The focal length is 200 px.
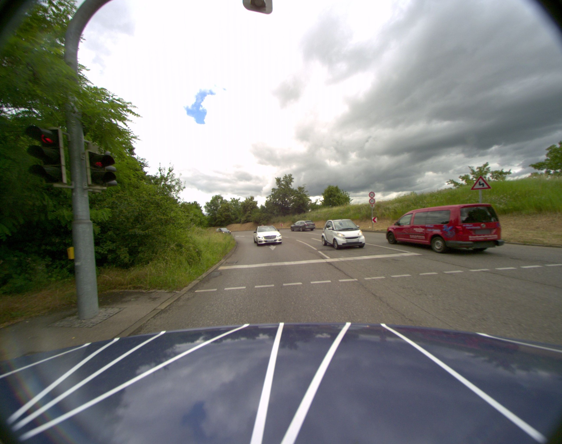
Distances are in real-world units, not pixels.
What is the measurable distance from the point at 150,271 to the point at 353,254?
24.7 feet

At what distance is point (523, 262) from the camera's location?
597 cm

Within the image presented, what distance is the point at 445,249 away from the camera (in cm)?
723

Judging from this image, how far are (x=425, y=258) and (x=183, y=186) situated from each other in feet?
35.2

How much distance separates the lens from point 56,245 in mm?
4594

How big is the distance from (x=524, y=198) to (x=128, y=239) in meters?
20.3

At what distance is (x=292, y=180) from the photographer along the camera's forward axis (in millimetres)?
46990

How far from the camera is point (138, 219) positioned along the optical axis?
5635 millimetres

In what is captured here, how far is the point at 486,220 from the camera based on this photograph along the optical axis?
5.91 m

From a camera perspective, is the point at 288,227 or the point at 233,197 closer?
the point at 288,227

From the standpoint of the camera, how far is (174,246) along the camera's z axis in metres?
6.74

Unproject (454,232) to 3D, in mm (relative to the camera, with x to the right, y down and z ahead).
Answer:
(5959, 294, 6832)

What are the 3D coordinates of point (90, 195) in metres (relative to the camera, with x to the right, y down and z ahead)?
(-3.11, -0.46, 3.20)

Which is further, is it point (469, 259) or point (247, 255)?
point (247, 255)

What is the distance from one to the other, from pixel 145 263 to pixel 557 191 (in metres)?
22.1

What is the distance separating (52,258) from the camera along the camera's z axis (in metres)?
4.90

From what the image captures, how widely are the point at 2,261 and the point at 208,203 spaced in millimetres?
59287

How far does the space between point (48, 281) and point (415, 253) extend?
37.5 feet

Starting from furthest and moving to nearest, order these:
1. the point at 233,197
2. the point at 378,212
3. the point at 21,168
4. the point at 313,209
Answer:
the point at 233,197
the point at 313,209
the point at 378,212
the point at 21,168

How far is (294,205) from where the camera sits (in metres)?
42.4

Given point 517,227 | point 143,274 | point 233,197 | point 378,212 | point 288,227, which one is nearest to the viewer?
point 143,274

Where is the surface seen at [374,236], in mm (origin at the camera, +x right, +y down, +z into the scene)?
(6881, 923, 14755)

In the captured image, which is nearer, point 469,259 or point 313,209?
point 469,259
